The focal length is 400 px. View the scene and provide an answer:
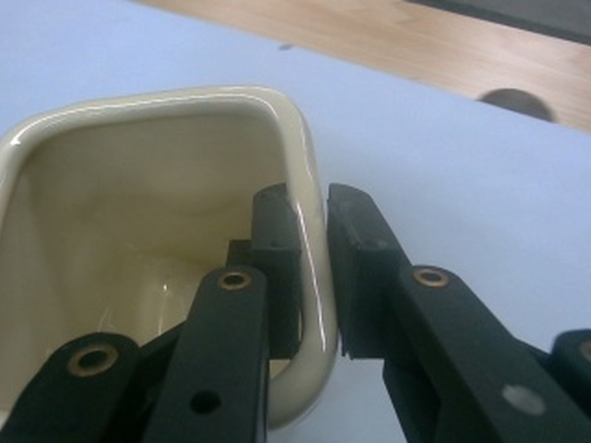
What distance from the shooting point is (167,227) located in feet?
0.47

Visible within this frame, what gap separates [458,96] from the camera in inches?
9.68

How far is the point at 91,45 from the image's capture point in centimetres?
27.5

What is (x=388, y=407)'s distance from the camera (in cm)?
17.0

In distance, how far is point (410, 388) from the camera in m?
0.07

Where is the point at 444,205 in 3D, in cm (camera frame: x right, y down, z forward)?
(7.7, -0.8, 21.3)

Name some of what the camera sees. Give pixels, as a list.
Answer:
- cup (119, 213)

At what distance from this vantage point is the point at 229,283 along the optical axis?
2.78 inches

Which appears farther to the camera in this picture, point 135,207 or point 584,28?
point 584,28

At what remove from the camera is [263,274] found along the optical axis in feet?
0.25

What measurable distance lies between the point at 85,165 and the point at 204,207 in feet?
0.13

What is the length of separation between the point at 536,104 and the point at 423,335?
267 millimetres

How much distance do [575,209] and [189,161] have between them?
0.661ft

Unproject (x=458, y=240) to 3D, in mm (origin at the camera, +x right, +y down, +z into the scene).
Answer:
(81, 10, 204)

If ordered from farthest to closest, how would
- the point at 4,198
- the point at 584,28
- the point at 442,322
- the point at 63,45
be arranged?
the point at 584,28 → the point at 63,45 → the point at 4,198 → the point at 442,322

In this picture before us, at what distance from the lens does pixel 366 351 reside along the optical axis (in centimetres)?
8.1

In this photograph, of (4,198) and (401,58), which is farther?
(401,58)
